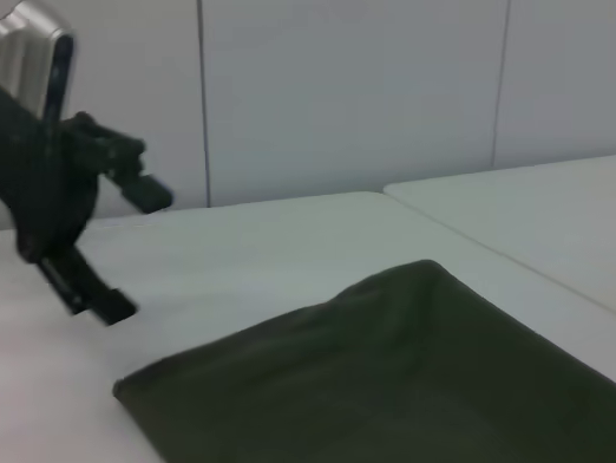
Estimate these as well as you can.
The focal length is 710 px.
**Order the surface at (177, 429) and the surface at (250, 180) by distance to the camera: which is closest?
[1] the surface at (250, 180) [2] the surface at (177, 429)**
[2]

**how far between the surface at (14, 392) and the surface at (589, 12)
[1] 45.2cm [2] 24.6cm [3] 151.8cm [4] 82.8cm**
[4]

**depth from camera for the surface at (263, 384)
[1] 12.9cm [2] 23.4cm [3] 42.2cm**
[3]

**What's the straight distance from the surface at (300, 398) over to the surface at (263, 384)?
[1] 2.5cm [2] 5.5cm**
[1]

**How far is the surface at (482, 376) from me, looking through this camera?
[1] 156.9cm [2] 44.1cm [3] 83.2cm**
[2]

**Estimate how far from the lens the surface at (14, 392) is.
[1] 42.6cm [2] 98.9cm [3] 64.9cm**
[1]

